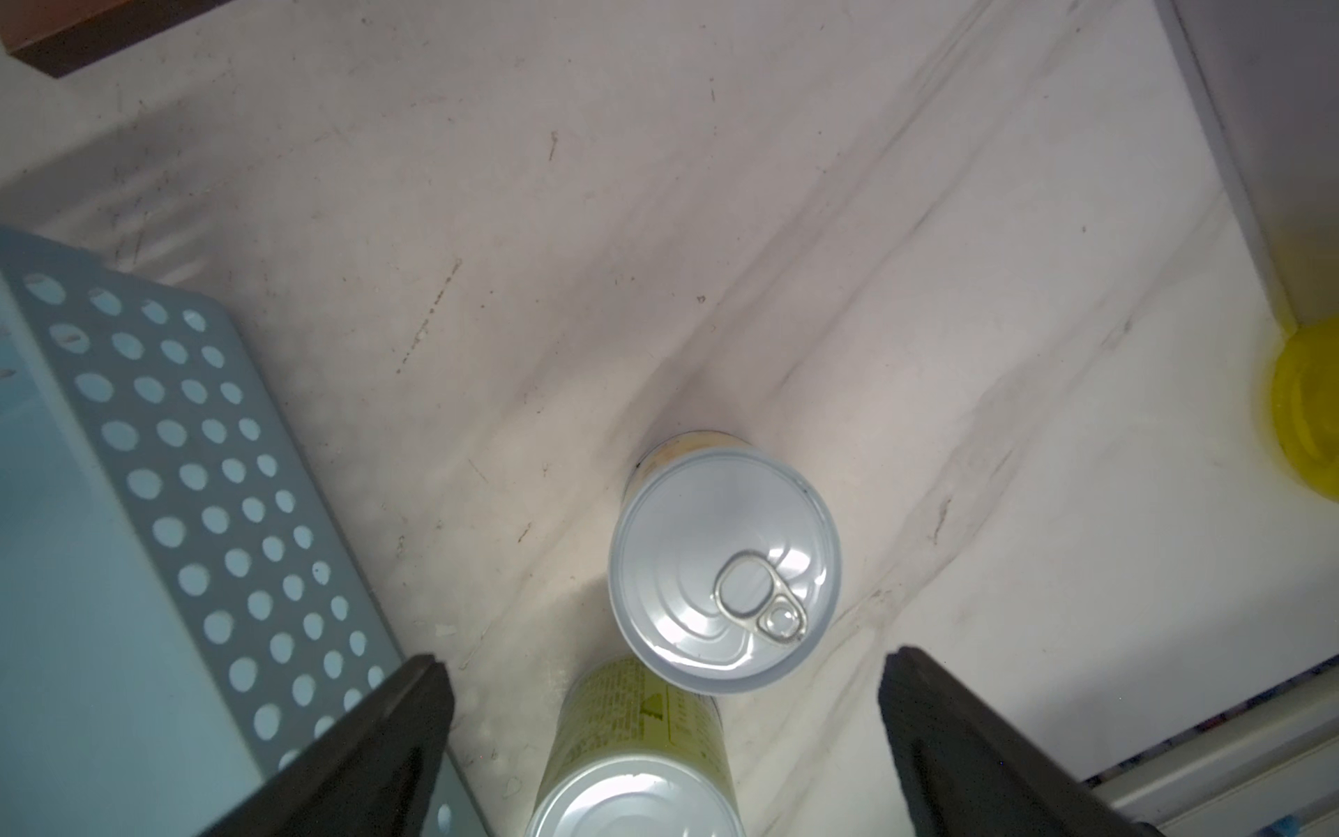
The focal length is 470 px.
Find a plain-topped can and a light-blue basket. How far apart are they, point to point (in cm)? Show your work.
Plain-topped can: pixel (727, 550), depth ≈ 15.3 cm
Light-blue basket: pixel (197, 637), depth ≈ 12.8 cm
Difference across the image ≈ 14.9 cm
Depth difference = 15.3 - 12.8 = 2.5 cm
Total distance = √(difference across the image² + depth difference²) = √(14.9² + 2.5²) = 15.1 cm
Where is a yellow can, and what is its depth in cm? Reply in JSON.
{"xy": [639, 768], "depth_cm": 15.2}
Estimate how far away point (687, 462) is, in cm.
15.1
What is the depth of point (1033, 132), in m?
0.212
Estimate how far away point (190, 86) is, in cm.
20.3
